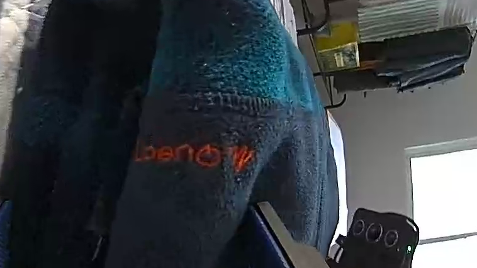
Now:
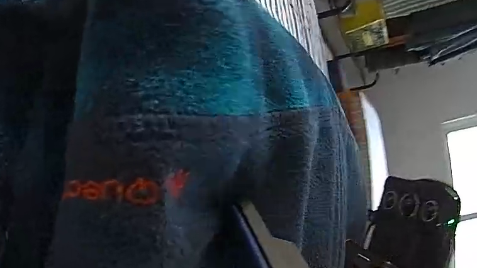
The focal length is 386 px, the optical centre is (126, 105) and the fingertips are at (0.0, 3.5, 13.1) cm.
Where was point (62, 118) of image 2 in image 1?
[115, 98]
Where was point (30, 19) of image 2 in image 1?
[92, 8]
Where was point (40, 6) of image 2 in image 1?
out of view
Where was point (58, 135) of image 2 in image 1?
[112, 113]
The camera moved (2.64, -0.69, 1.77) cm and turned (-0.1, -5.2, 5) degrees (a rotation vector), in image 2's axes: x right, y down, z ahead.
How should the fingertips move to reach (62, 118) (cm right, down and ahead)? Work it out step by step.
In image 1: (115, 98)
Lens distortion: small
Without the rotation = (115, 98) rotated by (0.1, 5.2, -5) degrees = (149, 97)
Disparity in x = 149 − 62 = 87 px
Pixels from centre = 149 − 126 = 23 px
Depth = (focal length × move right − pixels from centre × move ahead) / disparity = (386 × 2.64 − 23 × 1.77) / 87 = (1019.04 − 40.71) / 87 = 978.33 / 87 = 11.2 cm
Right of the camera = (x − centre x) × depth / focal length = (62 − 126) × 11.2 / 386 = -1.9 cm
Down from the camera = (y − centre y) × depth / focal length = (118 − 105) × 11.2 / 386 = 0.4 cm
Offset = (right, down, depth) − fingertips = (-1.9, 0.4, 11.2) − (0.0, 3.5, 13.1) = (-1.9, -3.1, -1.9) cm
If I closed now, would that point be between the fingertips? no
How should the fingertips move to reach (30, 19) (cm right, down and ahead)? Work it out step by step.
In image 1: (92, 8)
Lens distortion: small
Without the rotation = (92, 8) rotated by (0.1, 5.2, -5) degrees = (119, 10)
Disparity in x = 119 − 30 = 89 px
Pixels from centre = 119 − 126 = -7 px
Depth = (focal length × move right − pixels from centre × move ahead) / disparity = (386 × 2.64 − (-7) × 1.77) / 89 = (1019.04 − (-12.39)) / 89 = 1031.43 / 89 = 11.6 cm
Right of the camera ≈ -3.0 cm
Down from the camera ≈ -2.7 cm
Offset = (right, down, depth) − fingertips = (-3.0, -2.7, 11.6) − (0.0, 3.5, 13.1) = (-3.0, -6.2, -1.5) cm
If I closed now, would that point be between the fingertips? no
